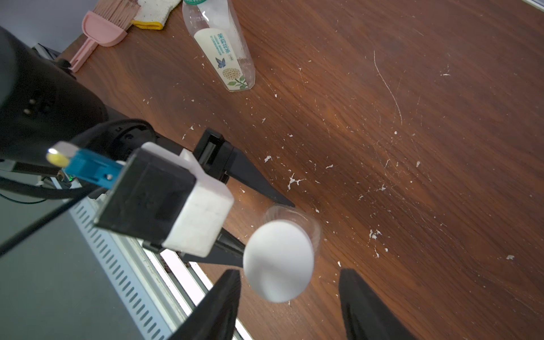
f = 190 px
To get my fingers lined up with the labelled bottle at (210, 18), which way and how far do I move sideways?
left 0.092 metres
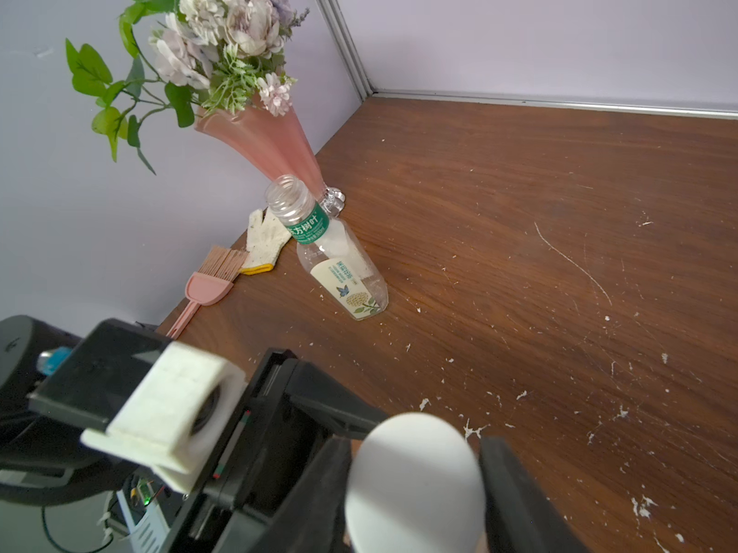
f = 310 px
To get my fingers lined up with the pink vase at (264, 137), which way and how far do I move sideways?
left 0.192 metres
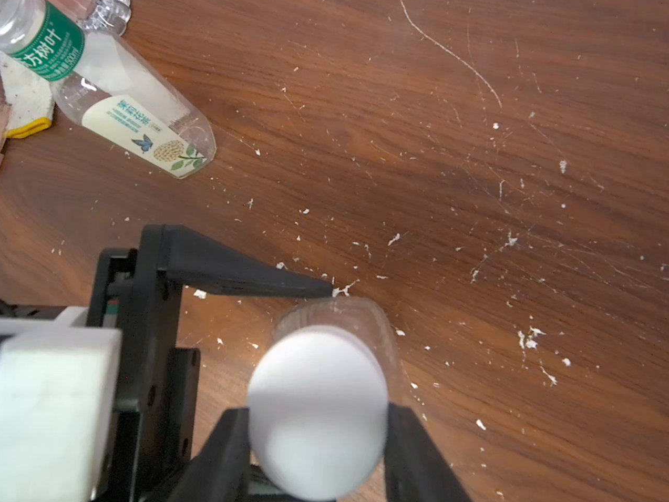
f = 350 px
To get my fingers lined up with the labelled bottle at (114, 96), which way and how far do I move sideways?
left 0.141 metres
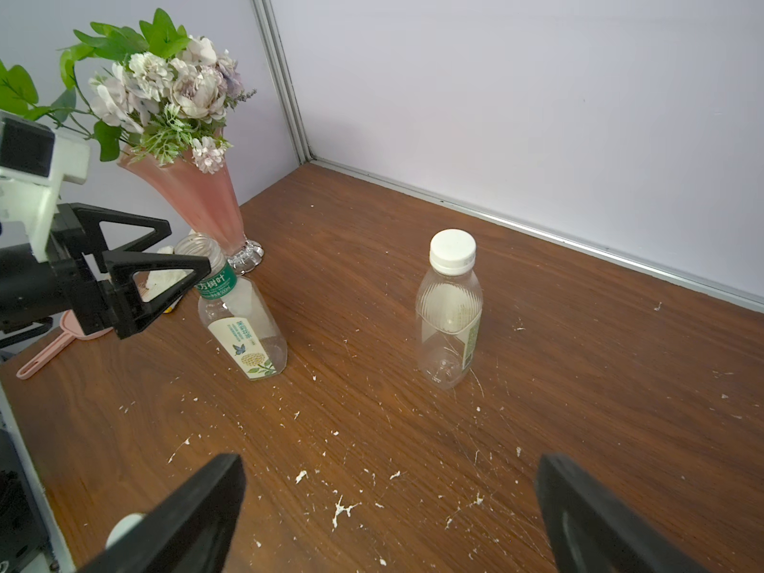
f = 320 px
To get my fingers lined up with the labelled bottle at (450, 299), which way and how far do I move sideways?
right 0.070 metres
